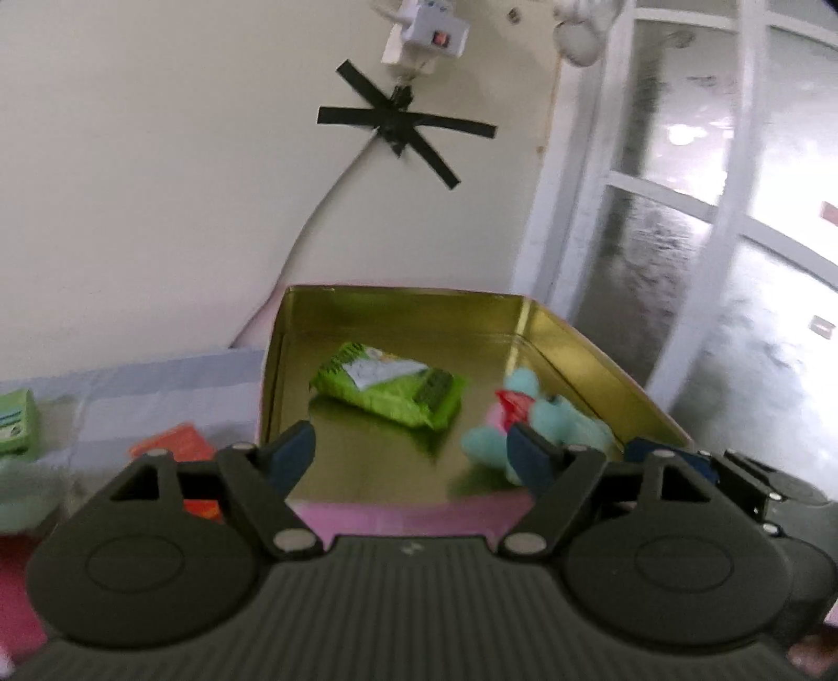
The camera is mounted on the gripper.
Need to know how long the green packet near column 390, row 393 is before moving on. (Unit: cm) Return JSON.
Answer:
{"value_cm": 13.0}
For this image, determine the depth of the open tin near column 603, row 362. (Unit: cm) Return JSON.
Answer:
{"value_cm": 35.5}
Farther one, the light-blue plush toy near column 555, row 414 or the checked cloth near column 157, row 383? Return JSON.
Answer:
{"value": "checked cloth"}
